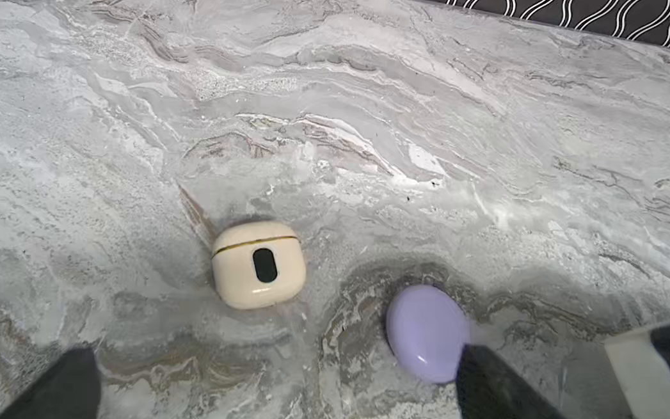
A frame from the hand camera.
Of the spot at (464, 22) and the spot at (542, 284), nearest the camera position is the spot at (542, 284).
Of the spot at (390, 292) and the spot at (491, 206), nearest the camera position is the spot at (390, 292).
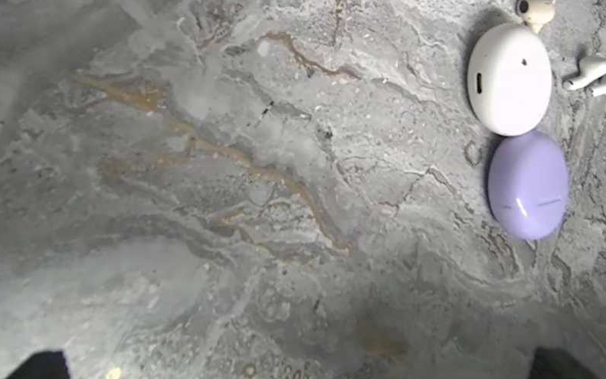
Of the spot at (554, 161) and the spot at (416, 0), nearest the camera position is the spot at (416, 0).
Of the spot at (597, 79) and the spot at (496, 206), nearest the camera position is the spot at (496, 206).
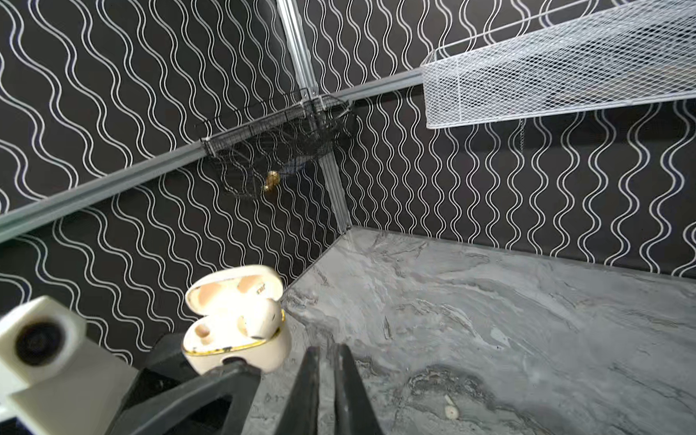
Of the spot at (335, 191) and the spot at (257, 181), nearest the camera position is the spot at (257, 181).
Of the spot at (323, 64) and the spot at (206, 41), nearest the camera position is the spot at (206, 41).
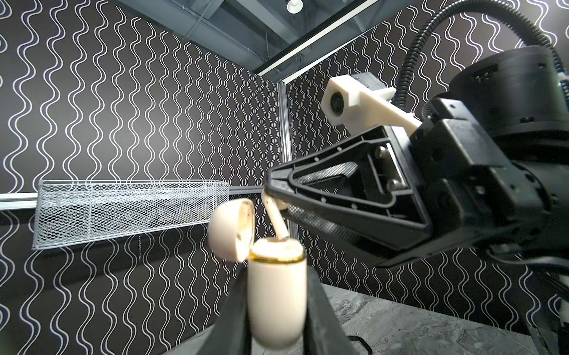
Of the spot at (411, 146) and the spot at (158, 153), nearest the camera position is the spot at (411, 146).
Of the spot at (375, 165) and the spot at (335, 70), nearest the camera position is the spot at (375, 165).
